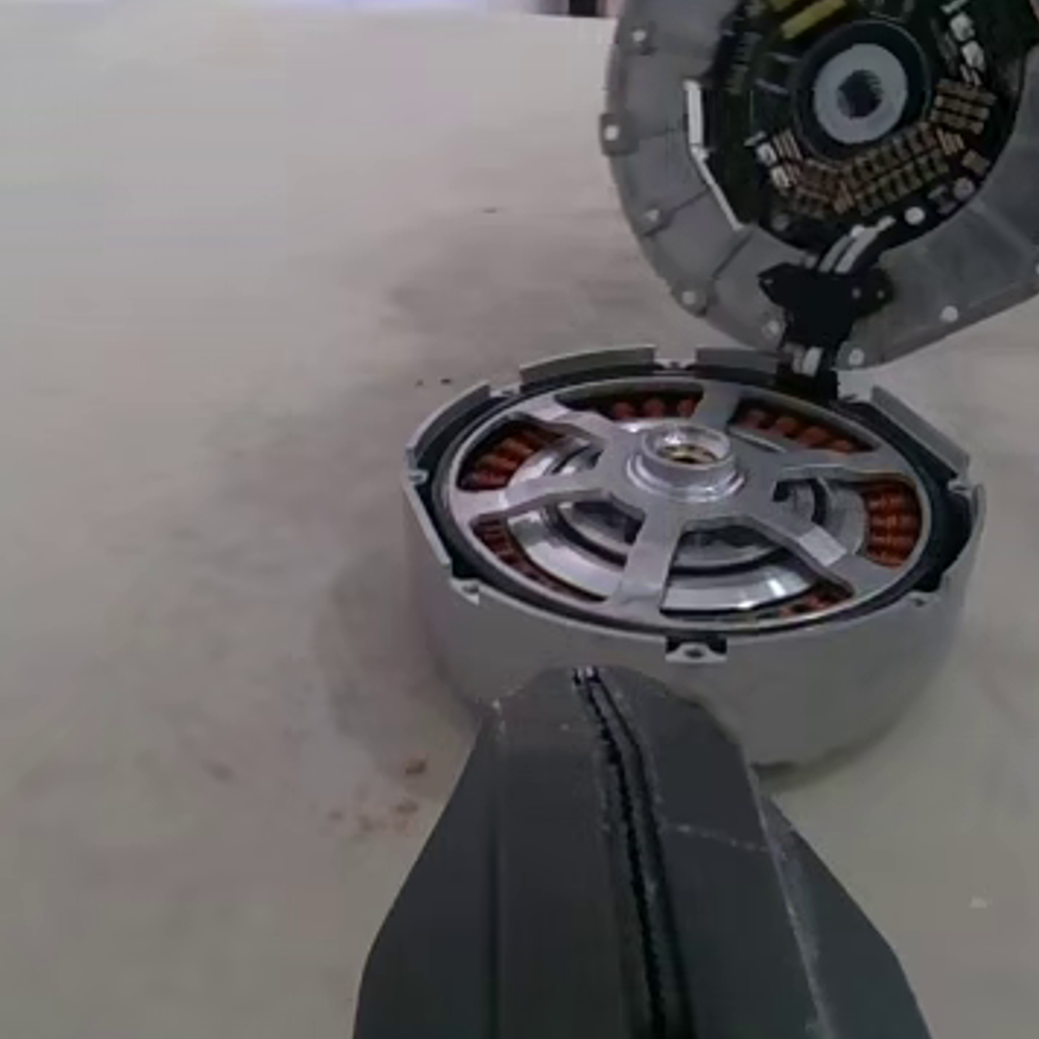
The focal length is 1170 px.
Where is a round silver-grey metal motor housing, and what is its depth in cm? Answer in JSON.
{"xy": [701, 529], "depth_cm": 18.9}
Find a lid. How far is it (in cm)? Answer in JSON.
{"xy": [877, 115], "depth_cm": 19.2}
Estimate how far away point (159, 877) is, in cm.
16.3
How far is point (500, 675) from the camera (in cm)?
17.9
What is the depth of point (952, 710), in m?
0.19
